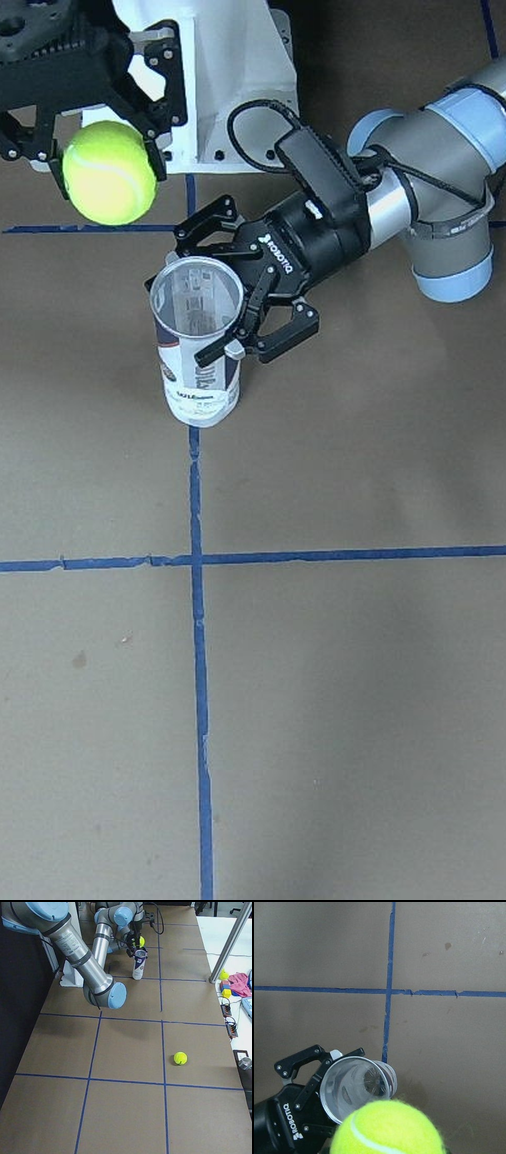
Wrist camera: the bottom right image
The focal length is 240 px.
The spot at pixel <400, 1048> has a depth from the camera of 47 cm.
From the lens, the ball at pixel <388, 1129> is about 14 cm away.
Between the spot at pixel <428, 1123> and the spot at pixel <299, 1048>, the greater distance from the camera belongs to the spot at pixel <299, 1048>.
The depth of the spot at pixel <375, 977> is 49 cm.
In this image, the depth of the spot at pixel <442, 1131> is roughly 44 cm.
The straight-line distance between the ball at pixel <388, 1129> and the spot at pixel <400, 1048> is 33 cm.
